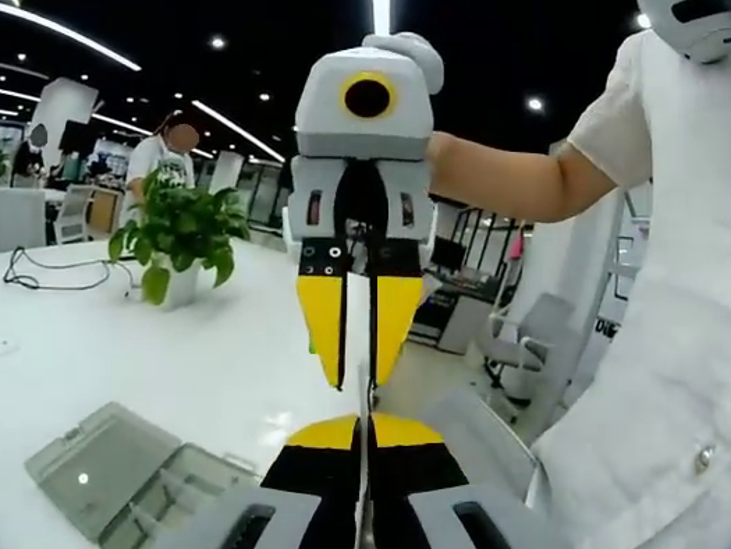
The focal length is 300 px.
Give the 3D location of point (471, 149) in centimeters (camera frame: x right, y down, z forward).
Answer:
(10.8, -12.8, 26.8)

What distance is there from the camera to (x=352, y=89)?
0.125 metres

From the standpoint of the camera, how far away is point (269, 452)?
0.983ft

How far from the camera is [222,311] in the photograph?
673 mm

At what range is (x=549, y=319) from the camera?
1.830 m

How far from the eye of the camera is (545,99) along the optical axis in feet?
7.522

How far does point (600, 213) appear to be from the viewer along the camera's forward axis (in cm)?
159.2

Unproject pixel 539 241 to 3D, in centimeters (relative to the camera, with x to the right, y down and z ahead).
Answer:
(178.0, -34.9, 262.2)

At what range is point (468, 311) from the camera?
2925 mm

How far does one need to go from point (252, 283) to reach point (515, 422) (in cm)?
194.9

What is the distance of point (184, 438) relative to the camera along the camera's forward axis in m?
0.263

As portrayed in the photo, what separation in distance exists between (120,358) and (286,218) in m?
0.428

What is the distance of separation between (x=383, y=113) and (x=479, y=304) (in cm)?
300.6

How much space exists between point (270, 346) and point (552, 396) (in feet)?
5.645

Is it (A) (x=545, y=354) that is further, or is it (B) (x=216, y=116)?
(B) (x=216, y=116)

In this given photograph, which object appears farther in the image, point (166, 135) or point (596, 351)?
point (596, 351)

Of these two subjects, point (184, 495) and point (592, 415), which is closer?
point (592, 415)

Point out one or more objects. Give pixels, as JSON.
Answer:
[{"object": "thin clear divider", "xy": [364, 401]}]
